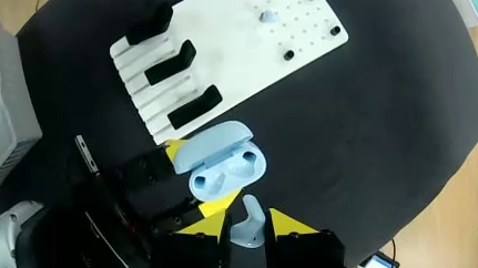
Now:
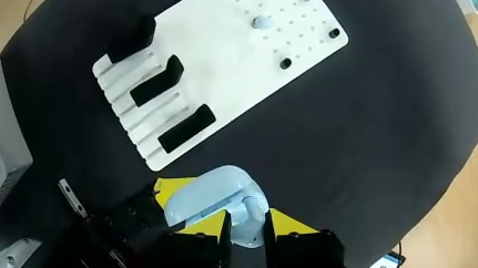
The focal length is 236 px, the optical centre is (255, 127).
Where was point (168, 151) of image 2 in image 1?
[176, 128]
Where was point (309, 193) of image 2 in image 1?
[306, 179]
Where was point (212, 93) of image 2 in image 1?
[220, 77]
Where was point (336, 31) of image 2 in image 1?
[337, 29]
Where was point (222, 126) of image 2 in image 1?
[228, 108]
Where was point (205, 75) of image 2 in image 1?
[215, 61]
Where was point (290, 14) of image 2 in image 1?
[295, 12]
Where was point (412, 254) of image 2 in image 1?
[406, 260]
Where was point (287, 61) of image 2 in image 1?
[290, 53]
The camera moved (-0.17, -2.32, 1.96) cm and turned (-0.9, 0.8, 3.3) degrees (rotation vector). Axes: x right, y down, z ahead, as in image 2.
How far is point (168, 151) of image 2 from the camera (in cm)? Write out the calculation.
In image 1: (176, 128)
Lens distortion: too large to triangulate
Depth by eye ≈ 23.1 cm
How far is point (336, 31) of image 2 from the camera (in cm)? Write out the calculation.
In image 1: (337, 29)
Lens distortion: too large to triangulate
Depth by eye ≈ 26.7 cm
